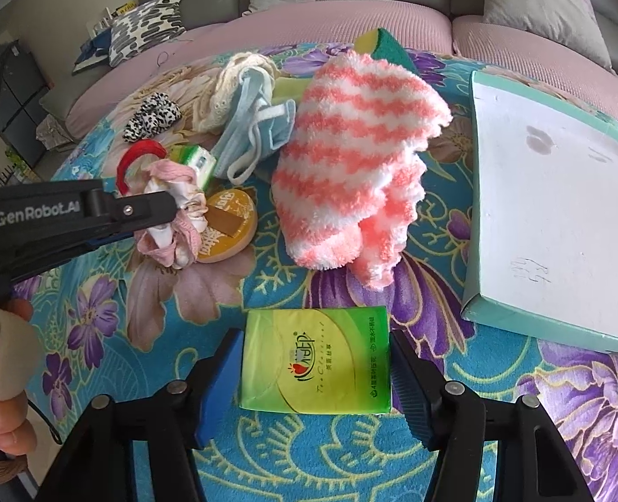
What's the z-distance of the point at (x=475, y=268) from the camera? 11 centimeters
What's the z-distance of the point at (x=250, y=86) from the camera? 16 centimeters
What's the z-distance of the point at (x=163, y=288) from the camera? 16 centimeters
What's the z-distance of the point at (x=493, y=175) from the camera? 15 centimeters
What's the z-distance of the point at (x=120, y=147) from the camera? 28 centimeters
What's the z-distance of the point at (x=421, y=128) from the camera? 9 centimeters
